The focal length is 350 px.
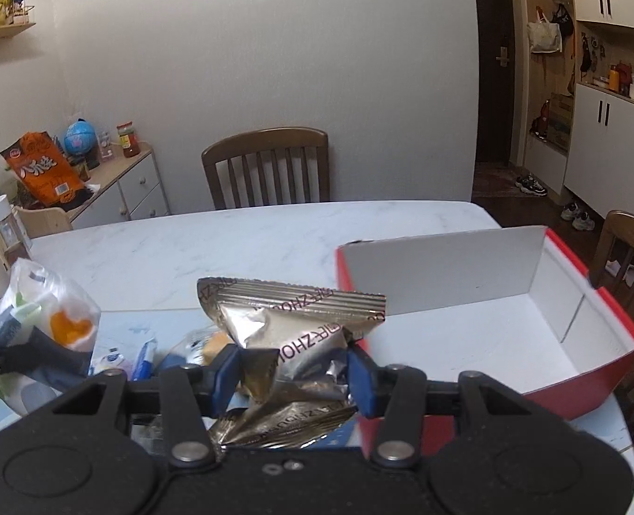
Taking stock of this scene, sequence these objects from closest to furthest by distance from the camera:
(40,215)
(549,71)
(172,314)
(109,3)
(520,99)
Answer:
(172,314), (40,215), (109,3), (549,71), (520,99)

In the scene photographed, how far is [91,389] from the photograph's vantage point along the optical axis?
0.236 feet

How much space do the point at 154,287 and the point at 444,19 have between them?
1.236m

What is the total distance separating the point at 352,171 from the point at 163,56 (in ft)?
2.761

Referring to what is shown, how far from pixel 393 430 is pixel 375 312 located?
9.1cm

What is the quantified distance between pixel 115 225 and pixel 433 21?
1.196m

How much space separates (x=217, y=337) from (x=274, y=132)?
970mm

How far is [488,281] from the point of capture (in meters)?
0.409

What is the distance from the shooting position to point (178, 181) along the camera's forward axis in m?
1.310

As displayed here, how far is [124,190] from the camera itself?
102.3 centimetres

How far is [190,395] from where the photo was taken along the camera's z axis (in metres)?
0.076

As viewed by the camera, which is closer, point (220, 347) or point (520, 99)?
point (220, 347)

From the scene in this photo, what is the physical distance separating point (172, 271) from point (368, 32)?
1017 mm

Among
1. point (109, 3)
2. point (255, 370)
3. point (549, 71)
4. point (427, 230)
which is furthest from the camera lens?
point (549, 71)

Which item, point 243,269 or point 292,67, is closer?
point 243,269

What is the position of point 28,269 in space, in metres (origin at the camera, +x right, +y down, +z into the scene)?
(-0.204, 0.006, 0.185)

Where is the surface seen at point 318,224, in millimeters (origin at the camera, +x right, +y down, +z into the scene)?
(3, -60, 630)

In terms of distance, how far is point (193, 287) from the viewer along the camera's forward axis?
50.4cm

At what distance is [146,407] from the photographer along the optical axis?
0.081m

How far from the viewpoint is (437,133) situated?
1.215m

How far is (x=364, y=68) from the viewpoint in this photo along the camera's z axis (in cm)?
108.7

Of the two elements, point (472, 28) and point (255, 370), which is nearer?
point (255, 370)

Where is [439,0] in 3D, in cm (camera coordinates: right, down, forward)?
(44.8, -90.7, 92.6)
